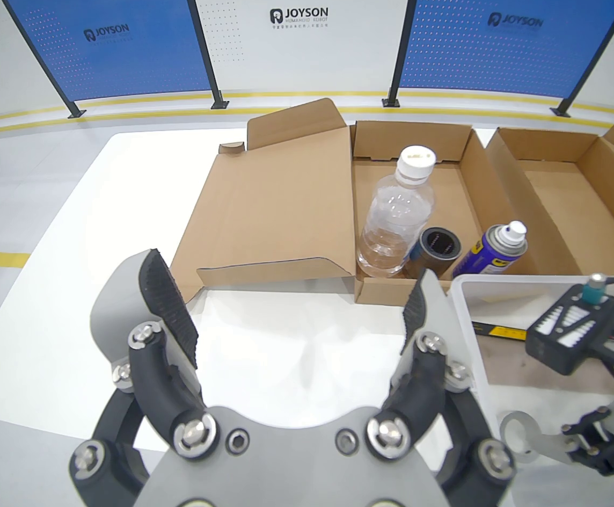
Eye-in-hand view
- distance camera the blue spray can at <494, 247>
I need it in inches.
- about 11.1 inches
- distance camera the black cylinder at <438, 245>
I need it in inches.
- about 12.9 inches
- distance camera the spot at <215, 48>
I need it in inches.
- about 75.8 inches
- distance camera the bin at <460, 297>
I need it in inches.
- about 9.7 inches
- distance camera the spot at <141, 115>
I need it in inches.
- about 86.8 inches
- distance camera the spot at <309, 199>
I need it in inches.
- about 15.2 inches
